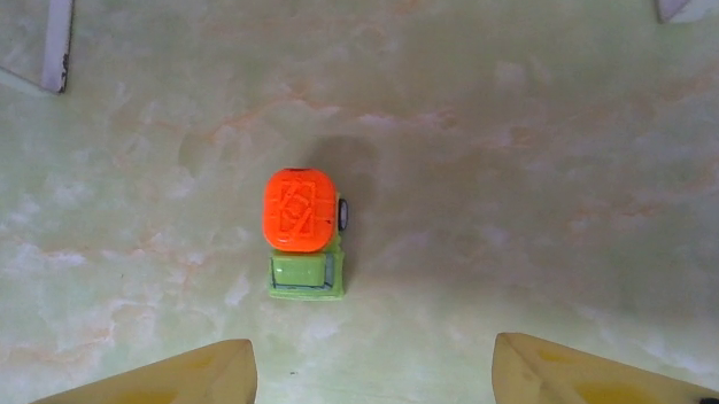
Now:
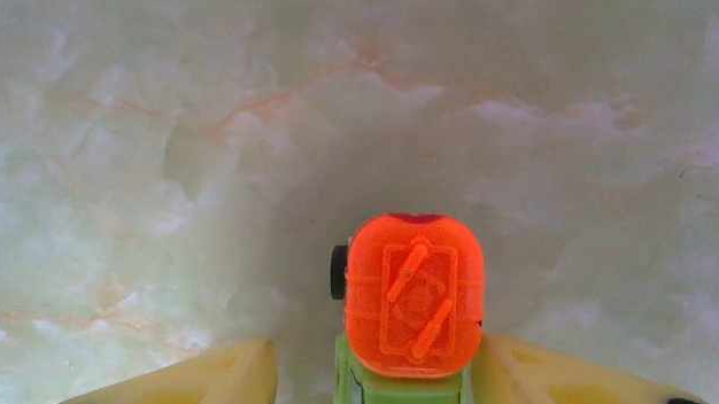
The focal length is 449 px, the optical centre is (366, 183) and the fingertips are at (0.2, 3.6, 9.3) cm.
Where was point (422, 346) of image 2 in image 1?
[295, 231]
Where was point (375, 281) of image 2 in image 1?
[275, 200]
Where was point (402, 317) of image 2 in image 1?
[287, 217]
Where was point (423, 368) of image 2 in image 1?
[297, 243]
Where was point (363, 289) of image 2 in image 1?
[270, 204]
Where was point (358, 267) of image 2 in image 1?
[268, 194]
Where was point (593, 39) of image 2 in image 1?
[428, 75]
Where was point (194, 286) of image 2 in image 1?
[194, 228]
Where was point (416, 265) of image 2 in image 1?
[293, 191]
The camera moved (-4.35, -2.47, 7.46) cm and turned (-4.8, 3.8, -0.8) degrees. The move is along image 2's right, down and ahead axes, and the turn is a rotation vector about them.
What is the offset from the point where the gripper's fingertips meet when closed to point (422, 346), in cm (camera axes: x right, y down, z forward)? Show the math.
In image 1: (295, 231)
Lens distortion: small
Corrected for the turn = (295, 231) rotated by (4.8, -3.8, 0.8) degrees = (264, 192)
Parallax in x = 264 − 422 = -158 px
Pixels from centre = 264 − 366 = -102 px
Depth = (focal length × move right − pixels from centre × move ahead) ÷ parallax = (449 × (-4.35) − (-102) × 7.46) ÷ (-158) = (-1953.15 − (-760.92)) ÷ (-158) = -1192.23 ÷ (-158) = 7.5 cm
Right of the camera = (x − centre x) × depth ÷ focal length = (422 − 366) × 7.5 ÷ 449 = 0.9 cm
Down from the camera = (y − centre y) × depth ÷ focal length = (346 − 183) × 7.5 ÷ 449 = 2.7 cm
Offset = (right, down, depth) − fingertips = (0.9, 2.7, 7.5) − (0.2, 3.6, 9.3) = (0.7, -0.9, -1.8) cm
Between the fingers? maybe
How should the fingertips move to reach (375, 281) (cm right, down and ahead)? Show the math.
In image 1: (275, 200)
Lens distortion: small
Corrected for the turn = (275, 200) rotated by (4.8, -3.8, 0.8) degrees = (243, 161)
Parallax in x = 243 − 375 = -132 px
Pixels from centre = 243 − 366 = -123 px
Depth = (focal length × move right − pixels from centre × move ahead) ÷ parallax = (449 × (-4.35) − (-123) × 7.46) ÷ (-132) = (-1953.15 − (-917.58)) ÷ (-132) = -1035.57 ÷ (-132) = 7.8 cm
Right of the camera = (x − centre x) × depth ÷ focal length = (375 − 366) × 7.8 ÷ 449 = 0.2 cm
Down from the camera = (y − centre y) × depth ÷ focal length = (281 − 183) × 7.8 ÷ 449 = 1.7 cm
Offset = (right, down, depth) − fingertips = (0.2, 1.7, 7.8) − (0.2, 3.6, 9.3) = (0.0, -1.9, -1.5) cm
Between the fingers? no
